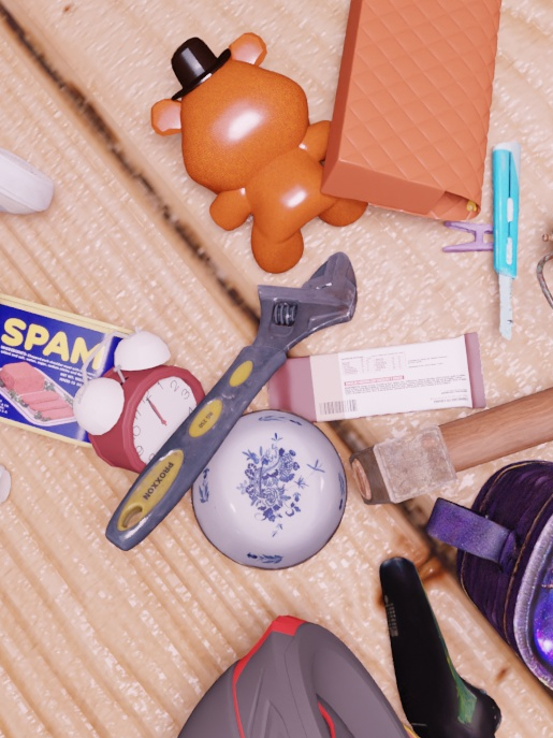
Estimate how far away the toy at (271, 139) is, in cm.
71.4
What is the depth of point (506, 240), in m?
0.70
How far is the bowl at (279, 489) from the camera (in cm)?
72.2
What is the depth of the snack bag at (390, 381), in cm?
72.9
